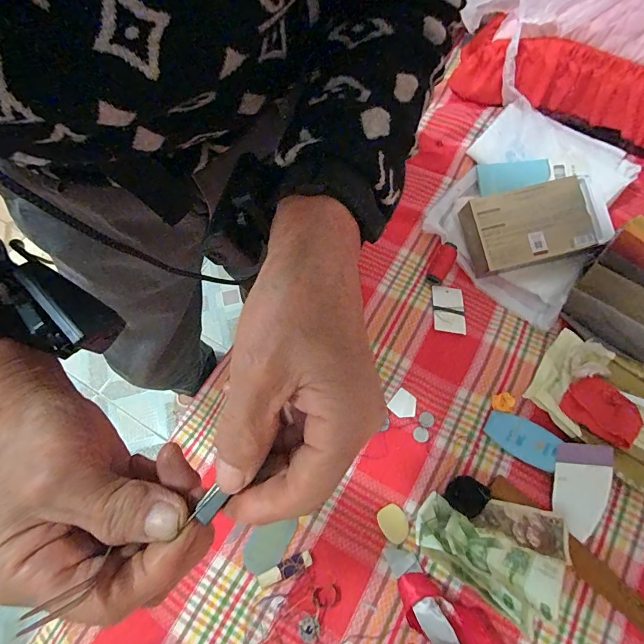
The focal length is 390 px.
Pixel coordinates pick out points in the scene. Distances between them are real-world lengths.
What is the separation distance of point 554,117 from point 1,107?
0.697m

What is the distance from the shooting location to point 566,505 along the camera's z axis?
0.439 meters

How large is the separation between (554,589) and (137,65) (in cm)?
56.2

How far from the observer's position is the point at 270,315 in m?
0.160

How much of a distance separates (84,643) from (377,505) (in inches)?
13.35

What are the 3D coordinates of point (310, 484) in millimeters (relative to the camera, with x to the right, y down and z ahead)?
(-5, 67, 159)

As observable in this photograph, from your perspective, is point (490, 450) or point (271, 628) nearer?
point (271, 628)

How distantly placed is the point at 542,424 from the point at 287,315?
0.442 meters

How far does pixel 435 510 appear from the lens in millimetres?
426

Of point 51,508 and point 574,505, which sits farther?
point 574,505

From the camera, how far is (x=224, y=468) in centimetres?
17.1

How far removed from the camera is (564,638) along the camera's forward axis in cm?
39.2

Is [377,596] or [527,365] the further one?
[527,365]

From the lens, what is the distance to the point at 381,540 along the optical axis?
422mm

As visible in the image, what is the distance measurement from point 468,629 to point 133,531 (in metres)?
0.391

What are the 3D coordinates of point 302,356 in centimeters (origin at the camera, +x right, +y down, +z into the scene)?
(-0.8, 1.4, 15.7)

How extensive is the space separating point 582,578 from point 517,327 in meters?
0.285

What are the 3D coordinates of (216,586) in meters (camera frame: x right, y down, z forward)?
(-0.109, 0.274, 0.400)

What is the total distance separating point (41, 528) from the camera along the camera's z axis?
167mm

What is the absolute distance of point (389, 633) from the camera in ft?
1.283

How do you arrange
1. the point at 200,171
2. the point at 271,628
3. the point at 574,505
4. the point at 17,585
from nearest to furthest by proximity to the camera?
the point at 17,585, the point at 200,171, the point at 271,628, the point at 574,505

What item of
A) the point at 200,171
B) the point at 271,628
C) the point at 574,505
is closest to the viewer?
the point at 200,171

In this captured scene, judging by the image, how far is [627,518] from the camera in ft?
1.418
